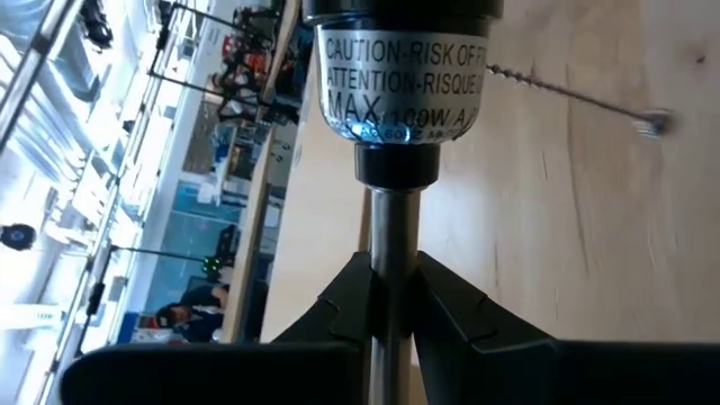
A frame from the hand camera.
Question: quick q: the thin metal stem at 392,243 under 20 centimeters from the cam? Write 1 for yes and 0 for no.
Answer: 1

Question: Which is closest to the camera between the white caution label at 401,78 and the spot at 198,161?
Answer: the white caution label at 401,78

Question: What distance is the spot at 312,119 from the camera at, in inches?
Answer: 44.9 inches

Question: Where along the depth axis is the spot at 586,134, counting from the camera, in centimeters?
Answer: 21.8 centimeters

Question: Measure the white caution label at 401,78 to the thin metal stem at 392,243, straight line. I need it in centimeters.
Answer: 3.7 centimeters

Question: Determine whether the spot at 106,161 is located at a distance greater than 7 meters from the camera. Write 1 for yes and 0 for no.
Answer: 0

